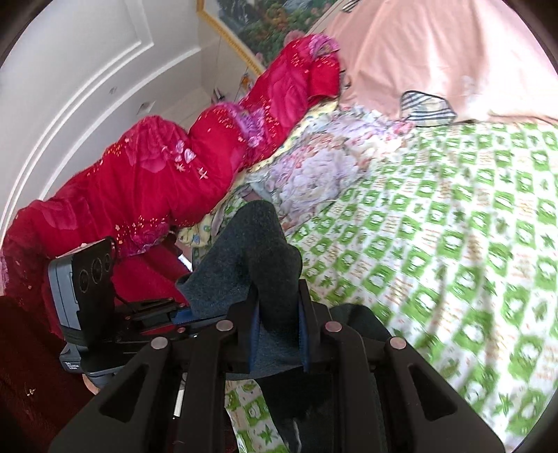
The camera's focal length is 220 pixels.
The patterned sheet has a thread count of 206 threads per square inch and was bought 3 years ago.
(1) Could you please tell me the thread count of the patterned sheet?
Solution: 206 threads per square inch
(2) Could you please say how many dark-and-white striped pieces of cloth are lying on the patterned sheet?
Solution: One
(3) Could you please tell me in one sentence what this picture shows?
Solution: A black gripper is at a piece of dark blue fabric above a bed with a green leaf-patterned sheet, a red quilt and a pink pillow.
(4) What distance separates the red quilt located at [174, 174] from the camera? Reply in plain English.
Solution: About 17.9 in.
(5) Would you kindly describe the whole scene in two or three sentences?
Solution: A wide-angle view looks over a bed covered with a white sheet that has a green leaf pattern. A bunched red quilt and some rumpled floral fabric lie toward the left, while a pink pillow and a striped cloth are near the top right. In the foreground, a black gripper is at a piece of dark blue fabric.
